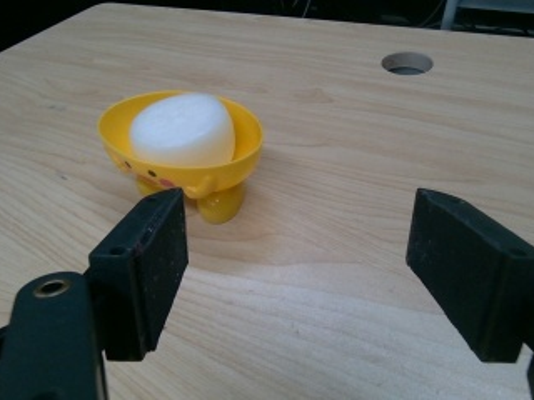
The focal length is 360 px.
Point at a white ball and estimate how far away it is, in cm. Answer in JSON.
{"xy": [181, 129], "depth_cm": 21.8}
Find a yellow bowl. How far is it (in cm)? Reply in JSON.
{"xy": [211, 184], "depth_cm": 21.2}
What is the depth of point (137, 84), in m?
0.41
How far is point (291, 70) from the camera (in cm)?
38.3
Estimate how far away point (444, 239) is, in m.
0.09
